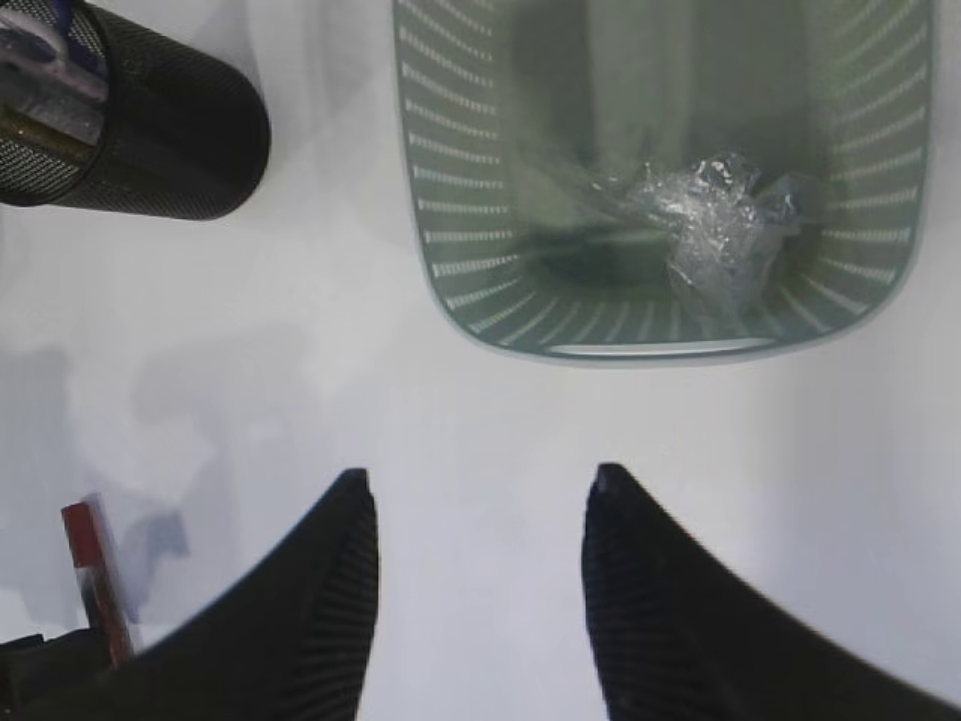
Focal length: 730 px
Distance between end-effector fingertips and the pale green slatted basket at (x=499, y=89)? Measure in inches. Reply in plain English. 9.4 inches, roughly.
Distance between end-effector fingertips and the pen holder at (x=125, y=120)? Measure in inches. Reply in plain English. 8.8 inches, roughly.
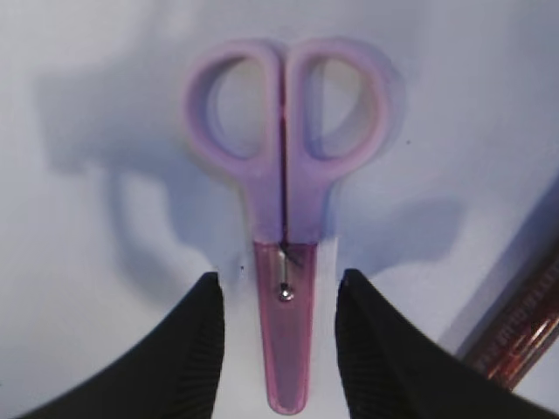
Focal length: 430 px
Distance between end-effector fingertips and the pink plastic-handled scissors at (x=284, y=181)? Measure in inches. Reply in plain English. 1.1 inches, roughly.
